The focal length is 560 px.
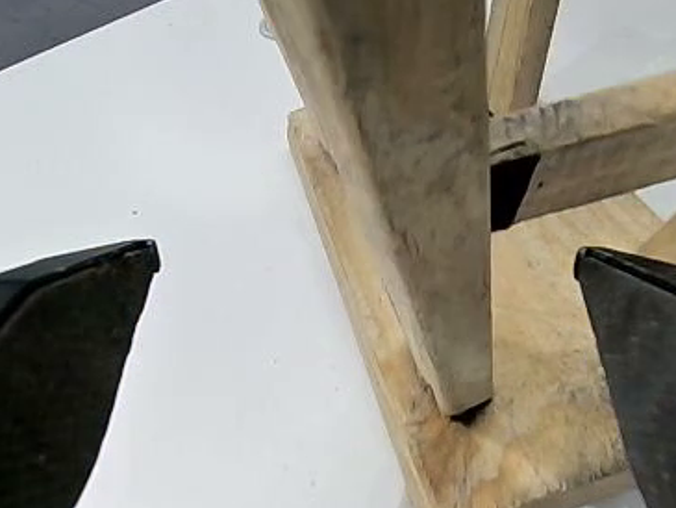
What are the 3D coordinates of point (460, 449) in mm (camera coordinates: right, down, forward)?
(42, 67, 193)

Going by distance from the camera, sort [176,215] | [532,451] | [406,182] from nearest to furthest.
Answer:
1. [406,182]
2. [532,451]
3. [176,215]

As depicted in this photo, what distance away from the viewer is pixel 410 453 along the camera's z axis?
194mm

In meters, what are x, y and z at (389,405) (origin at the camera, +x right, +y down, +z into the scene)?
(0.019, 0.056, 0.208)

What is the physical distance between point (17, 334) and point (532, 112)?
82 millimetres

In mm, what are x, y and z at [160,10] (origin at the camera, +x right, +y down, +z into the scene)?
(-157, -217, 504)

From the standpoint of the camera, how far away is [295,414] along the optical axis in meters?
0.227

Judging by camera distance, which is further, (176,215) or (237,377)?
(176,215)

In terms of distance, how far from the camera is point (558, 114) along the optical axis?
94 millimetres

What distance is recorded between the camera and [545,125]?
93 millimetres

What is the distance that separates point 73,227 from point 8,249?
1.30 inches

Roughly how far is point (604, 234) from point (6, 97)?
1.360 ft

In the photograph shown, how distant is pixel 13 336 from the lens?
0.068m

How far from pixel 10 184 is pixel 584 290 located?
1.168 feet

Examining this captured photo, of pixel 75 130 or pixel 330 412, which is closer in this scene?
pixel 330 412

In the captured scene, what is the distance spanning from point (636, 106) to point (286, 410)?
176mm

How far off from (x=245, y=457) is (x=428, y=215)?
16.0cm

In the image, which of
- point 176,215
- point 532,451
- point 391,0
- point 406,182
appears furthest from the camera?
point 176,215

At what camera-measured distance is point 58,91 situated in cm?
42.2

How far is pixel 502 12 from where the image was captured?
0.273m

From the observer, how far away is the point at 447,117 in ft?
0.242

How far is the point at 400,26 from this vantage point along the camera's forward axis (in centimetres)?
6.2
